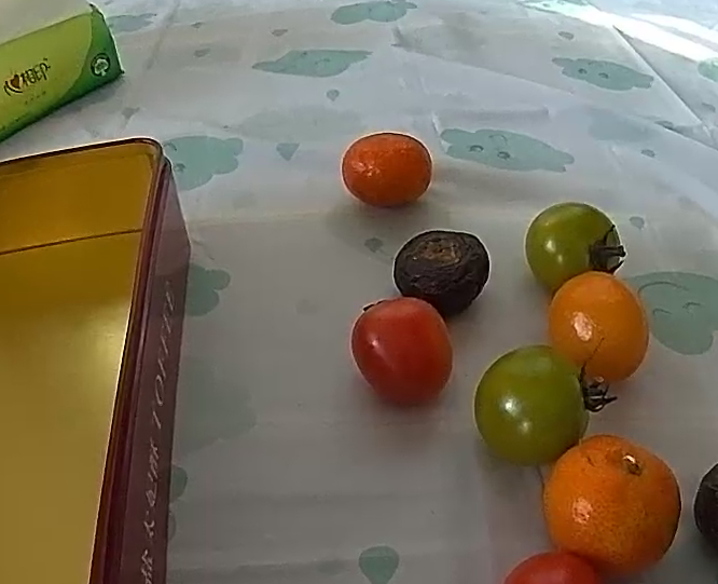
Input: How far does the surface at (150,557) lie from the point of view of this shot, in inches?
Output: 6.3in from the camera.
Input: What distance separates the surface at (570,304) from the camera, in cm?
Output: About 21.5cm from the camera.
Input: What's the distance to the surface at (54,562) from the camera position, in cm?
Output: I'd estimate 17.7cm.
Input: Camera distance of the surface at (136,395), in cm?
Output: It's roughly 16.9cm from the lens.
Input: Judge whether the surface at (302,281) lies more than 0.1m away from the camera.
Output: yes
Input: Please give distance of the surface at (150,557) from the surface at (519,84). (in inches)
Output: Close to 13.1in.
